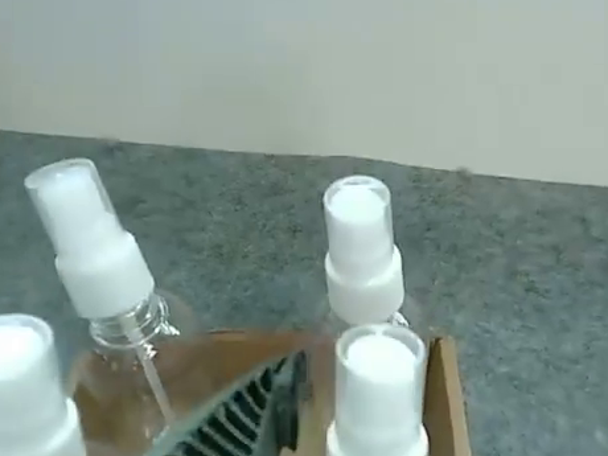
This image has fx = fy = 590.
So how far away from us is the surface at (513, 411) in this picture?
(A) 9.0 cm (B) 18.4 cm (C) 12.9 cm (D) 26.2 cm
D
Depth-wise, the pale wall near (456, 41) or the surface at (101, 171): which comes first?
(A) the pale wall near (456, 41) (B) the surface at (101, 171)
A
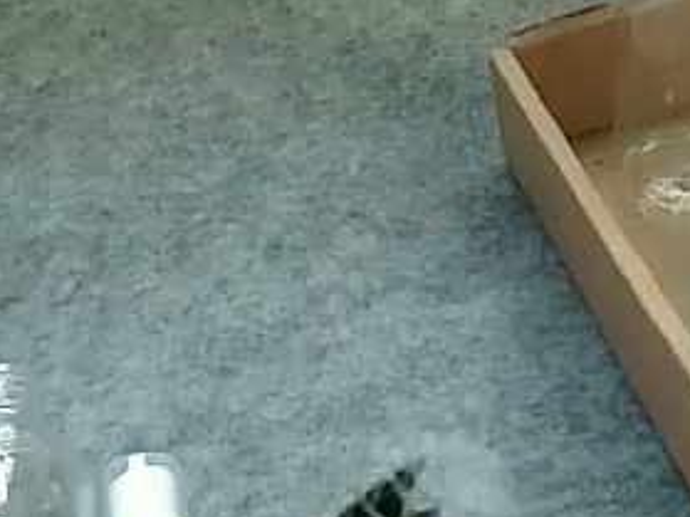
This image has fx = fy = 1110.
So how far away from us is the surface at (654, 359) in this picture?
(A) 6.4 cm (B) 3.4 cm (C) 23.7 cm (D) 12.3 cm
C
Depth-wise, the surface at (508, 468) or the surface at (142, 342): which comes first?
(A) the surface at (142, 342) (B) the surface at (508, 468)
B
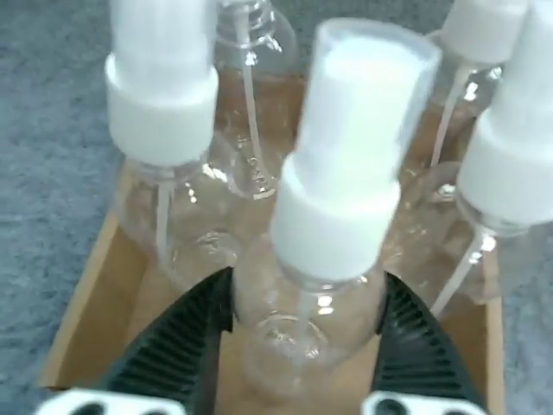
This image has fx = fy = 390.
So how far away from us is the surface at (64, 356) in this picture?
(A) 13.4 cm (B) 7.6 cm (C) 41.8 cm (D) 23.6 cm
A
Depth-wise, the surface at (99, 216) or the surface at (61, 386): which comes first?
(A) the surface at (99, 216) (B) the surface at (61, 386)
B
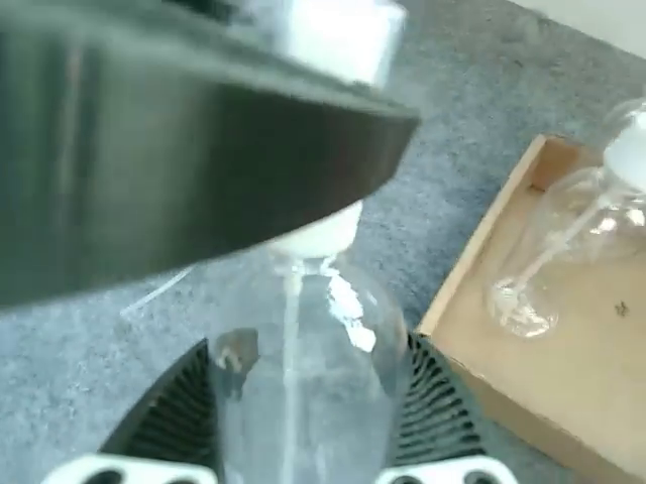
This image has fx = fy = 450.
So how far away from us is the bottle near (304, 353) in this picture?
(A) 9.8 cm (B) 5.5 cm (C) 3.1 cm
A
Depth-wise, the surface at (625, 71) or the surface at (489, 392): which comes first?
(A) the surface at (489, 392) (B) the surface at (625, 71)
A
